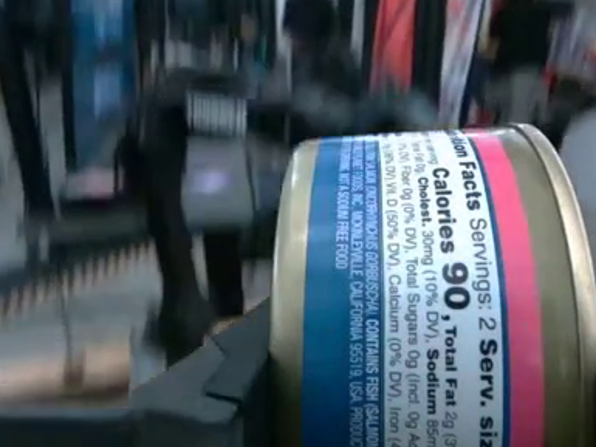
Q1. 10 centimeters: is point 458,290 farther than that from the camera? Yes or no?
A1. no

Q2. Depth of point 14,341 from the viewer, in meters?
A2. 2.410 meters

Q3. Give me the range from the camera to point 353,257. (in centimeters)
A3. 7.5 centimeters

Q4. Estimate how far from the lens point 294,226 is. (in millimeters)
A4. 80 millimeters

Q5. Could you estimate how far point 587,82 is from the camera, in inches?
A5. 141.1 inches

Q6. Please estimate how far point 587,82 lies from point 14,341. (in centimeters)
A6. 400.5 centimeters

